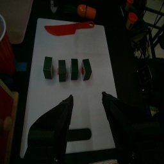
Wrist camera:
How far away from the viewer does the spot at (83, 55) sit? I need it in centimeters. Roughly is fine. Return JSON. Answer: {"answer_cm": 34}
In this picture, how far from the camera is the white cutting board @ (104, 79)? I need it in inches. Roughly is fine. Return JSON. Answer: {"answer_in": 13}
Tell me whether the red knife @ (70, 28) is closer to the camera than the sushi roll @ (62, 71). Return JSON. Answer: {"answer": false}
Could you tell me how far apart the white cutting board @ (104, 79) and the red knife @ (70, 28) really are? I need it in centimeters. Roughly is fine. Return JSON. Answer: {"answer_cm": 19}
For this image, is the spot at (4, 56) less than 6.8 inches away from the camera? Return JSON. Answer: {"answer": false}
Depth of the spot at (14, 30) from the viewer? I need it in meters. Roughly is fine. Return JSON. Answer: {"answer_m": 0.32}
